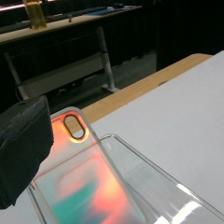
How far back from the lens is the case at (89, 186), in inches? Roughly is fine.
8 inches
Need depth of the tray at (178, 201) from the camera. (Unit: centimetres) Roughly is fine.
22 centimetres
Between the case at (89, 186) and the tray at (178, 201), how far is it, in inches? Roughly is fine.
4 inches
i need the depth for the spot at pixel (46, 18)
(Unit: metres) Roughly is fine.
1.35 metres
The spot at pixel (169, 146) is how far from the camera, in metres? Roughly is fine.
0.29 metres
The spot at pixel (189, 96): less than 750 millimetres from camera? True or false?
true
